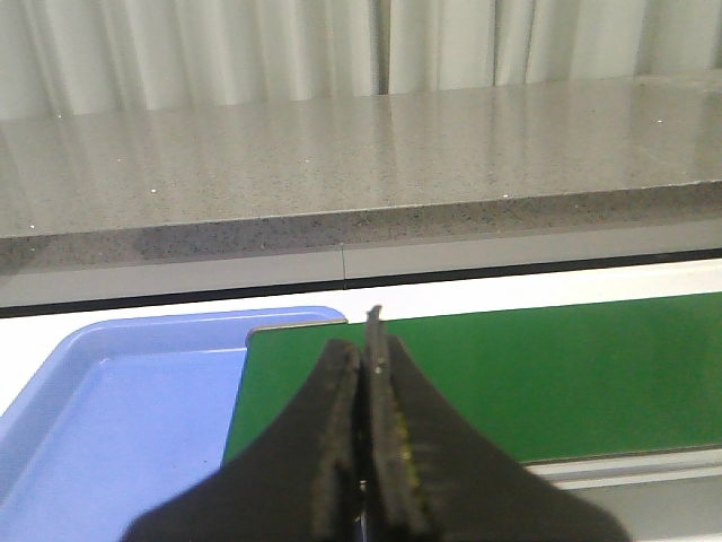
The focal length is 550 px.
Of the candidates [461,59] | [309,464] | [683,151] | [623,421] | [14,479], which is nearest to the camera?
[309,464]

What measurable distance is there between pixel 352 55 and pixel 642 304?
815 mm

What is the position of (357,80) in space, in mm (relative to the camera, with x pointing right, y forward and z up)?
(-10, 1111, 331)

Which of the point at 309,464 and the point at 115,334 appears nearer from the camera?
the point at 309,464

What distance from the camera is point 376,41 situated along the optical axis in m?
1.119

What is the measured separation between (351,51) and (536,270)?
649mm

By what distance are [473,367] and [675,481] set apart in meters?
0.128

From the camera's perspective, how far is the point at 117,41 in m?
1.046

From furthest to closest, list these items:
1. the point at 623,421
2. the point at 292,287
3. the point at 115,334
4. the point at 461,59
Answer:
the point at 461,59 > the point at 292,287 > the point at 115,334 > the point at 623,421

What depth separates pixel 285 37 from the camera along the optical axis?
1.065 m

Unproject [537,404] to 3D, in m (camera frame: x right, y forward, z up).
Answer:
(0.107, 0.339, -0.097)

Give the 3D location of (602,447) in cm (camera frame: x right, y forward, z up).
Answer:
(13.3, 30.7, -11.1)

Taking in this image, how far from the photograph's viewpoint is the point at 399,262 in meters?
0.614

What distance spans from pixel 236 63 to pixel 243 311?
70.3 centimetres

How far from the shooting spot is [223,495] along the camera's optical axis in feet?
0.213

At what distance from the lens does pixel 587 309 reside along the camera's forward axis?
0.426m

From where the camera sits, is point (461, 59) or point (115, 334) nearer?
point (115, 334)

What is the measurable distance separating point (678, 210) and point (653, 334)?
0.267m

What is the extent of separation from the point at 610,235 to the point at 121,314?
53.5cm

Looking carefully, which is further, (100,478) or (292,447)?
(100,478)

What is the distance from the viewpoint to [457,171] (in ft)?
2.223

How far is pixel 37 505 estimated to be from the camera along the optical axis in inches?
14.61

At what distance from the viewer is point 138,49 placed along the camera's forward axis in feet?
3.460
